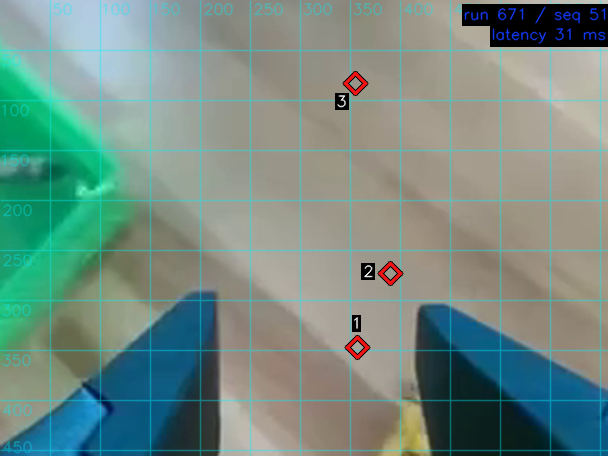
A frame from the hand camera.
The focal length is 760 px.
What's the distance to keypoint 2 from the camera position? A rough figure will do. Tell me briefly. The scene depth at keypoint 2 is 0.31 meters.
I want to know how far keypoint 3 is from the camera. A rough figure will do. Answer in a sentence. In this image, the depth of keypoint 3 is roughly 0.33 meters.
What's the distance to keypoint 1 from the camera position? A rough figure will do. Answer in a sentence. As far as I can tell, keypoint 1 is 0.31 meters from the camera.
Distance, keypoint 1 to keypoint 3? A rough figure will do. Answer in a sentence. The segment joining keypoint 1 and keypoint 3 has a length of 0.11 meters.
